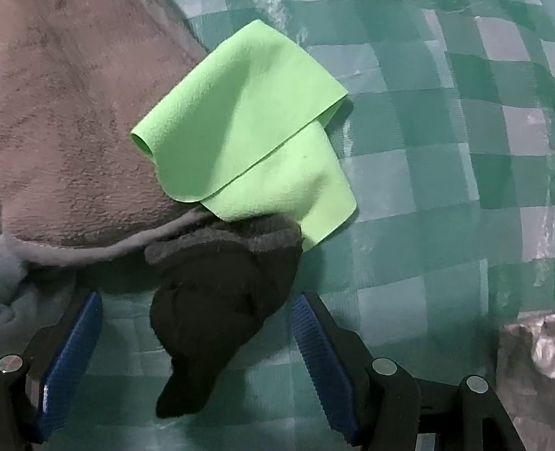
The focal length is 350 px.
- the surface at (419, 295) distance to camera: 0.16m
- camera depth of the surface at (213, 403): 0.15m
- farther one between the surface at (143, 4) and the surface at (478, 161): the surface at (478, 161)
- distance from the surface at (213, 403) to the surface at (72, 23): 0.19m
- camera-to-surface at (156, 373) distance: 0.15m
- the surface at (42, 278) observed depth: 0.12m
